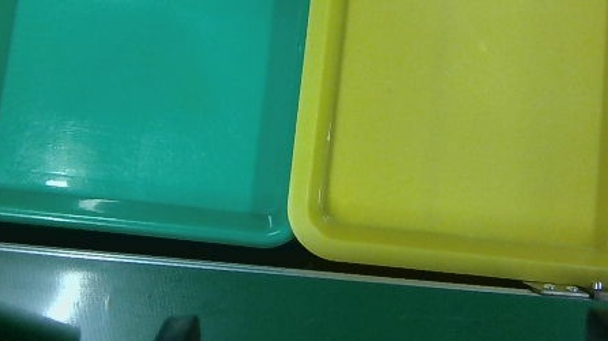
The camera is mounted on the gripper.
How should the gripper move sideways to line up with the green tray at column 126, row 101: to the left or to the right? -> left
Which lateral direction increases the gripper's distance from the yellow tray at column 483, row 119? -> left
